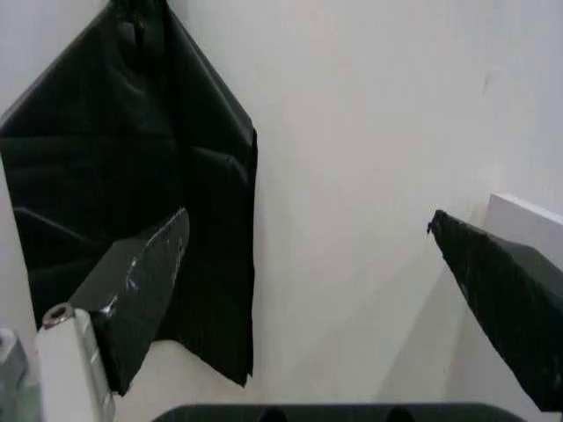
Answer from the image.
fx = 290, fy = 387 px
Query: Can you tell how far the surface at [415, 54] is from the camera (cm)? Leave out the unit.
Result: 36.2
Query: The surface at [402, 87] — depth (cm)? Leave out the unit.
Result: 36.9
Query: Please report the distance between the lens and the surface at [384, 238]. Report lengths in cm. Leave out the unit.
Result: 41.3
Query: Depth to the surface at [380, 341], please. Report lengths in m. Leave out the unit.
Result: 0.451
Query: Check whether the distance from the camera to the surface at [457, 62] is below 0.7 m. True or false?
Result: true
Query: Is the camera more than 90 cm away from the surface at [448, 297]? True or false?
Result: false
